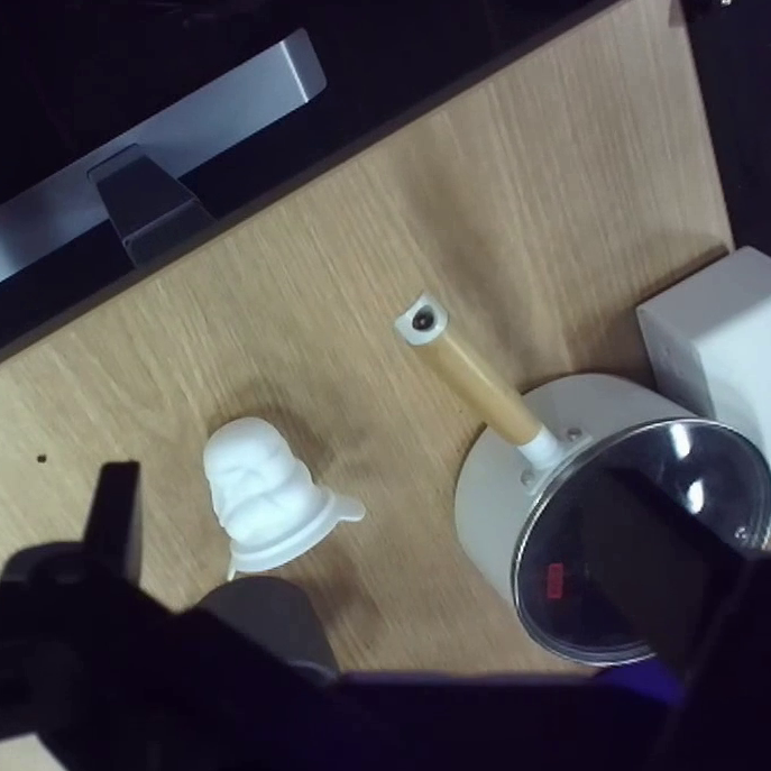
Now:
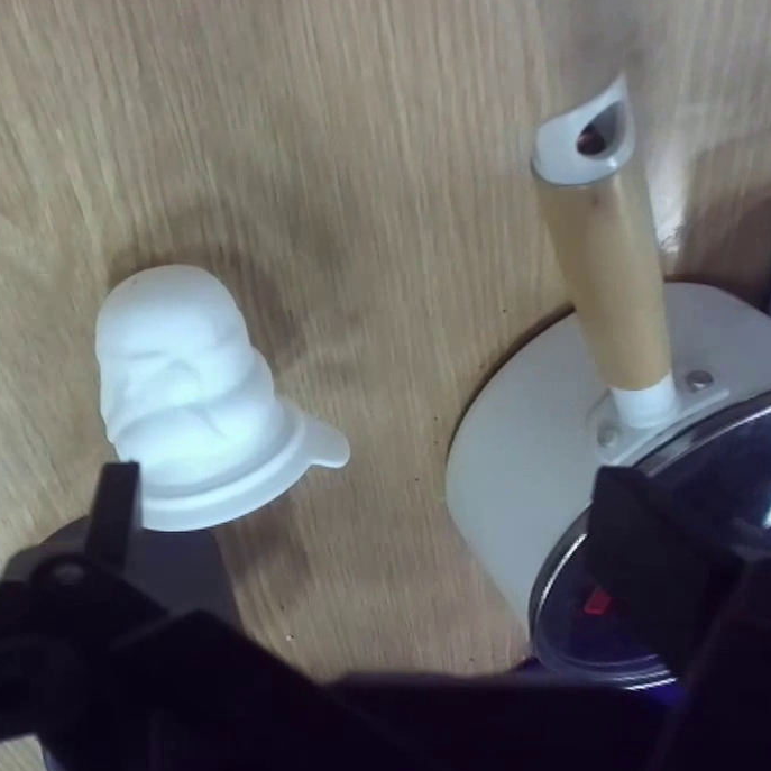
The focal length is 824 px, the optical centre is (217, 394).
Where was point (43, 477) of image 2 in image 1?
[187, 562]
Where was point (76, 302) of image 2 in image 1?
[191, 449]
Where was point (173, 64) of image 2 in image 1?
[223, 315]
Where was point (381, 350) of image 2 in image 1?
[384, 450]
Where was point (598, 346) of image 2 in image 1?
[490, 423]
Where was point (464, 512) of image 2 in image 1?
[470, 551]
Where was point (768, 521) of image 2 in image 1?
hidden
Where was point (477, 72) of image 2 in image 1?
[393, 283]
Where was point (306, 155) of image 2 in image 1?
[306, 345]
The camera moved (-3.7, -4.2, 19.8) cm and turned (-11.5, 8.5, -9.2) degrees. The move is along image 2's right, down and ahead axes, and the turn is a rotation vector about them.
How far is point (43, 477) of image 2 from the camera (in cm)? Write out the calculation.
In image 1: (187, 562)
Lens distortion: small
With the camera's turn undone = (187, 562) rotated by (11.5, -8.5, 9.2) degrees = (52, 379)
Shift in y = 379 − 477 = -98 px
Pixels from centre = 379 − 394 = -15 px
Depth = (focal length × move down − pixels from centre × move ahead) ÷ shift = (824 × (-4.2) − (-15) × 19.8) ÷ (-98) = (-3460.8 − (-297)) ÷ (-98) = -3163.8 ÷ (-98) = 32.3 cm
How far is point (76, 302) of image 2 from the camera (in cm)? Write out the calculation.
In image 1: (191, 449)
Lens distortion: small
With the camera's turn undone = (191, 449) rotated by (11.5, -8.5, 9.2) degrees = (71, 268)
Shift in y = 268 − 302 = -34 px
Pixels from centre = 268 − 394 = -126 px
Depth = (focal length × move down − pixels from centre × move ahead) ÷ shift = (824 × (-4.2) − (-126) × 19.8) ÷ (-34) = (-3460.8 − (-2494.8)) ÷ (-34) = -966 ÷ (-34) = 28.4 cm
